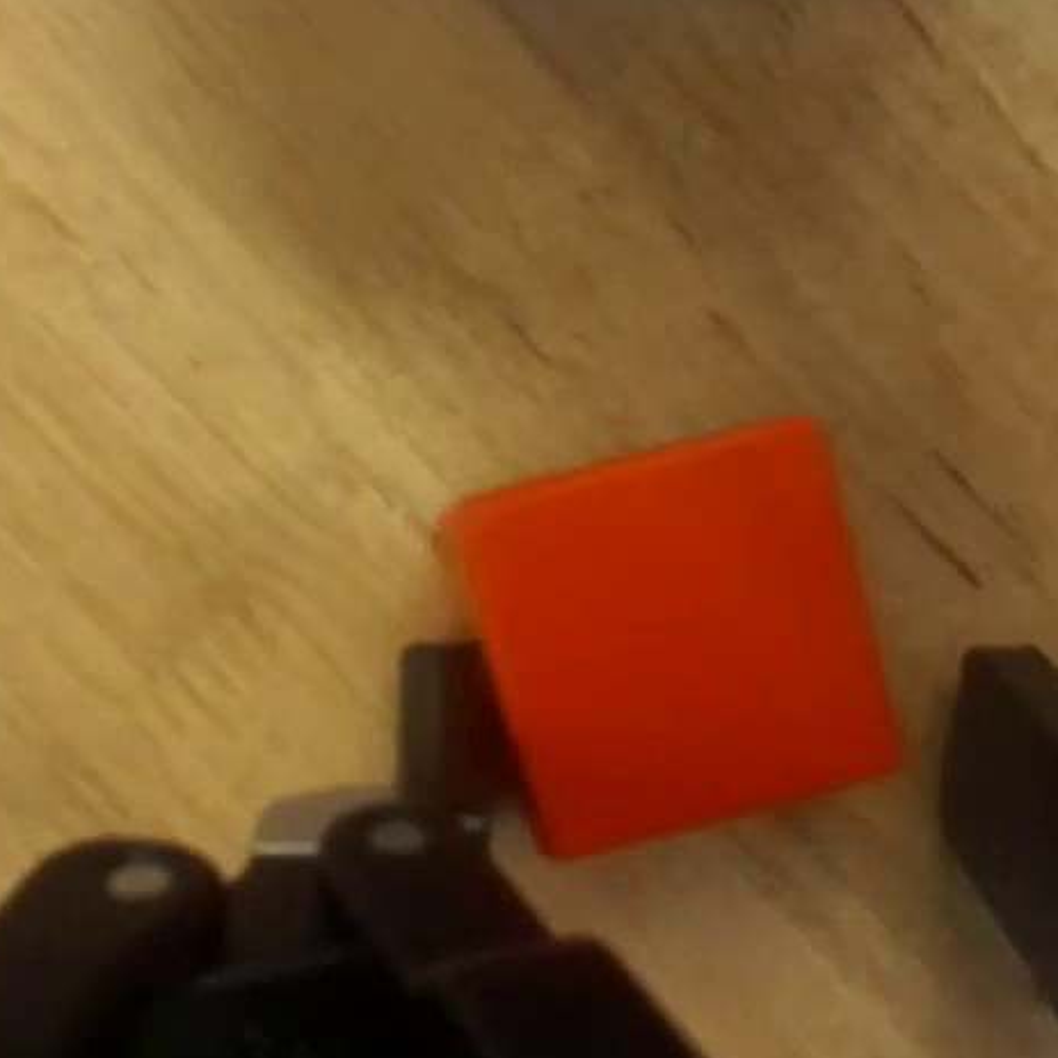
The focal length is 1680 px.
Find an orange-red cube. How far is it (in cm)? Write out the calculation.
Pixel: (672, 636)
Opposite edges: (493, 683), (865, 590)
Span in pixels = sqrt((865 - 493)^2 + (683 - 590)^2) = 383 px
True span: about 3.4 cm
Depth = focal length * true span / span in pixels = 1680 * 3.4 / 383 = 14.9 cm
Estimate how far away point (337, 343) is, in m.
0.168
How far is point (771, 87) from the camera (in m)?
0.169
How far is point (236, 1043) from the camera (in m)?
0.115
